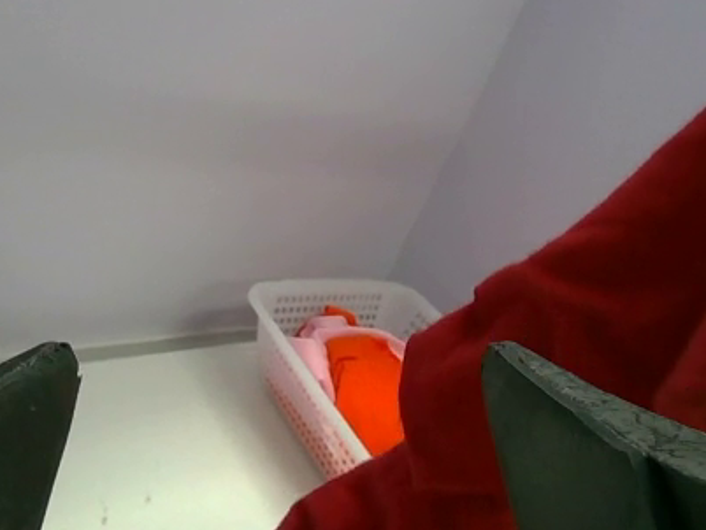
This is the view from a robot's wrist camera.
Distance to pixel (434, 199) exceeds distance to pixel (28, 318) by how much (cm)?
28.1

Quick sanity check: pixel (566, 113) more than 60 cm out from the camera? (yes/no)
yes

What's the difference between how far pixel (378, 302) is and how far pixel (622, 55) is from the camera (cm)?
13.2

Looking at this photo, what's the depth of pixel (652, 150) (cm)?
75.2

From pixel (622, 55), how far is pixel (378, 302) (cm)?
40.1

